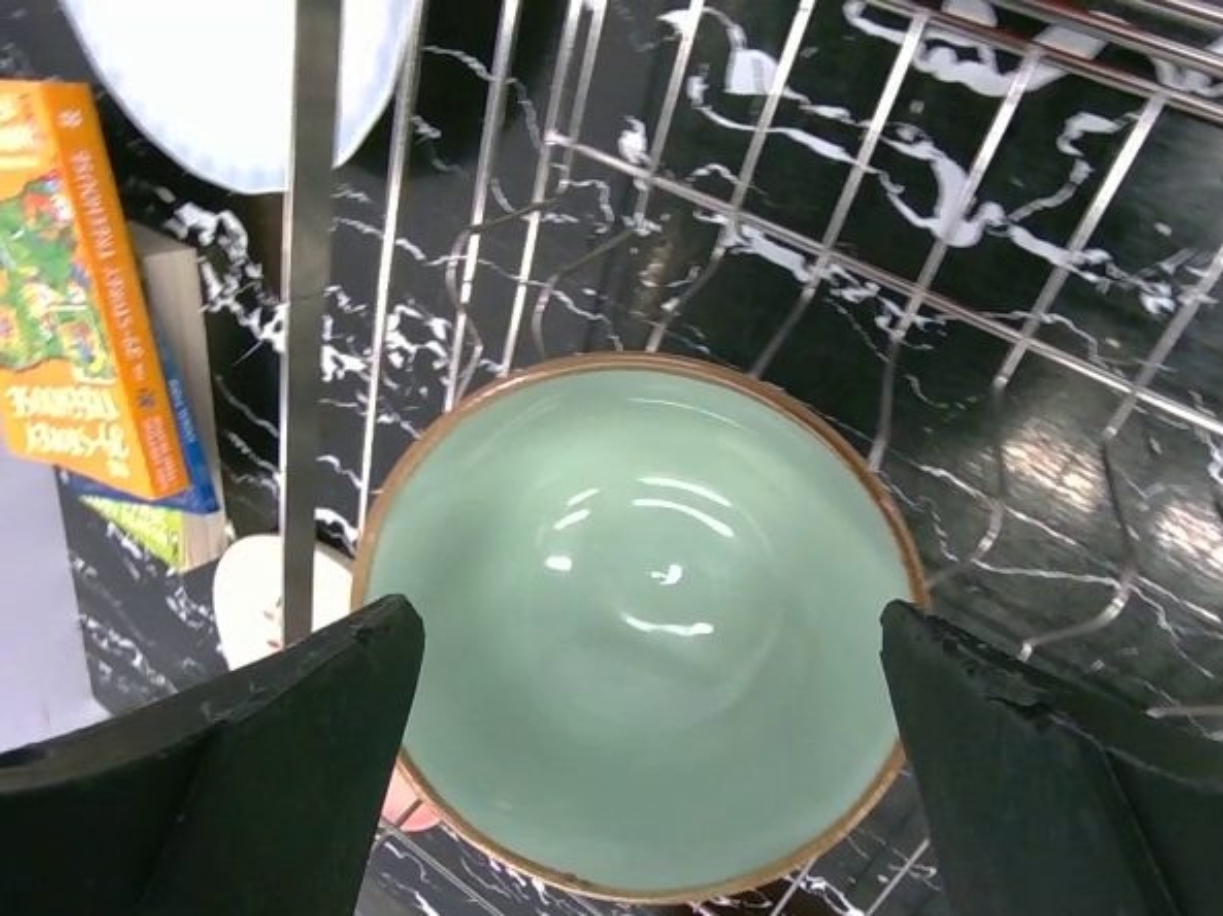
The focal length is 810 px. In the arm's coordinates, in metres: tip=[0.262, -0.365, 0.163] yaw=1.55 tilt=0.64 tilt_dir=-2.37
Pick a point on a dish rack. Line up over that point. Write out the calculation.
Dish rack: pixel (1028, 46)
Going straight down, the gripper lands at: (732, 529)
Error right in the picture ≈ 0.032 m
Error up in the picture ≈ 0.103 m
Picture right, in the arm's axes = (cos(yaw), sin(yaw)) = (cos(1.55), sin(1.55)) = (0.021, 1.000)
Picture up, in the arm's axes = (-sin(yaw), cos(yaw)) = (-1.000, 0.021)
Move = error right × picture right + error up × picture up = 0.032 × (0.021, 1.000) + 0.103 × (-1.000, 0.021) = (-0.102, 0.034) m
New position = tip + move = (0.262, -0.365) + (-0.102, 0.034) = (0.160, -0.331) m
Length of the move = √((-0.102)² + 0.034²) = 0.108 m
Lined up already (within 0.02 m)? 0.108 ≥ 0.02, so no
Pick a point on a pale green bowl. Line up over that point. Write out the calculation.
Pale green bowl: pixel (648, 562)
Going straight down, the gripper lands at: (732, 529)
Error right in the picture ≈ -0.018 m
Error up in the picture ≈ -0.010 m
Picture right, in the arm's axes = (cos(yaw), sin(yaw)) = (cos(1.55), sin(1.55)) = (0.021, 1.000)
Picture up, in the arm's axes = (-sin(yaw), cos(yaw)) = (-1.000, 0.021)
Move = error right × picture right + error up × picture up = -0.018 × (0.021, 1.000) + (-0.010) × (-1.000, 0.021) = (0.010, -0.018) m
New position = tip + move = (0.262, -0.365) + (0.010, -0.018) = (0.272, -0.383) m
Length of the move = √(0.010² + (-0.018)²) = 0.021 m
Lined up already (within 0.02 m)? 0.021 ≥ 0.02, so no
